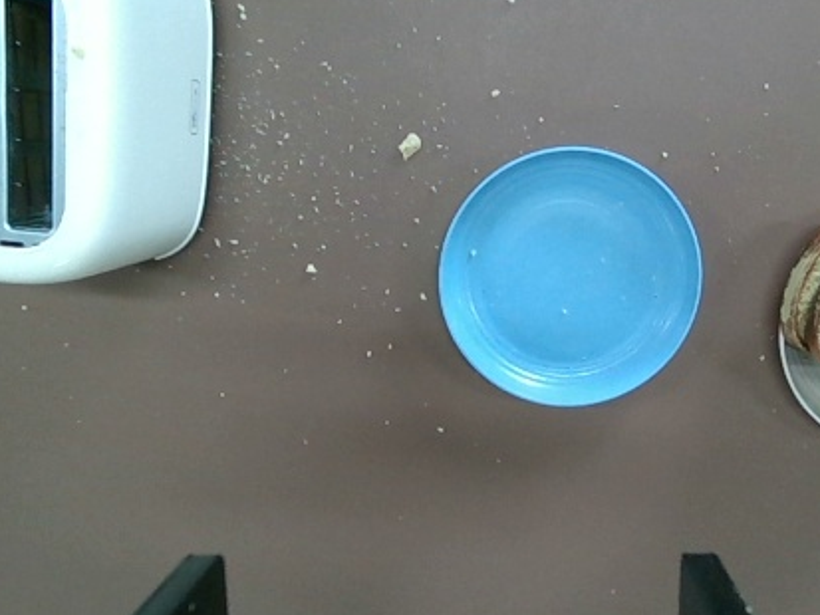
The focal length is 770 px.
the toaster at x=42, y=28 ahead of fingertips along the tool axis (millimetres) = 273
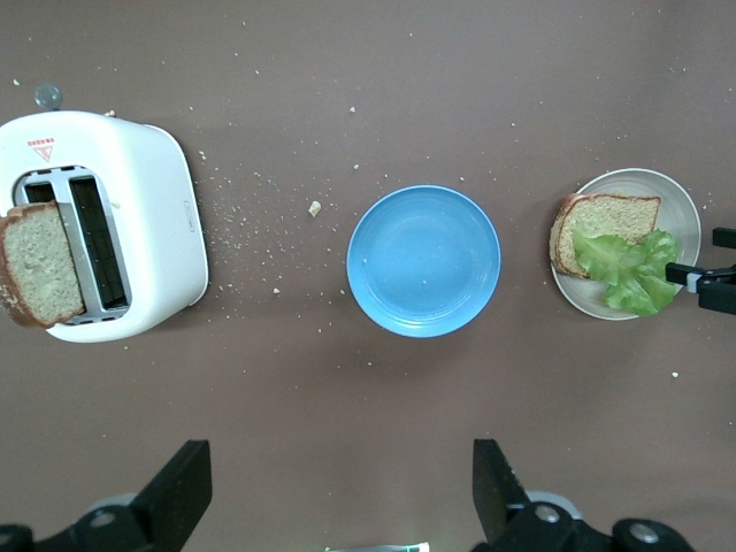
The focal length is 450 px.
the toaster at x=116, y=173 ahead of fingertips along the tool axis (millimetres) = 259
